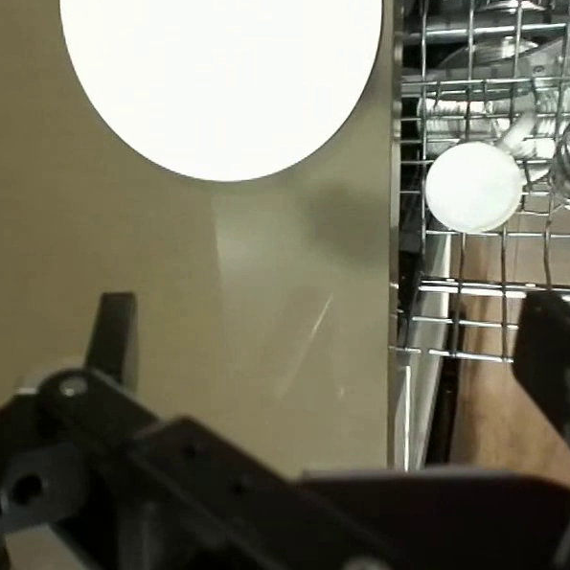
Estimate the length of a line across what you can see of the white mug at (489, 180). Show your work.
Actual size ≈ 7.7 cm
Edge pixels: (472, 141), (508, 220)
Size in pixels = √((508 − 472)² + (220 − 141)²) = 87 px
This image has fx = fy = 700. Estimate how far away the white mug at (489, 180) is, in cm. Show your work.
Depth = focal length × actual size / size in pixels = 700 × 7.7 / 87 = 62.0 cm
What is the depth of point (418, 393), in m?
0.835
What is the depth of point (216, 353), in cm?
52.7
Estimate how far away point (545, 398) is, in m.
0.148
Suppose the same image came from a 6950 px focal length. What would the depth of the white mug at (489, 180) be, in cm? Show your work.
Depth = focal length × actual size / size in pixels = 6950 × 7.7 / 87 = 615.1 cm
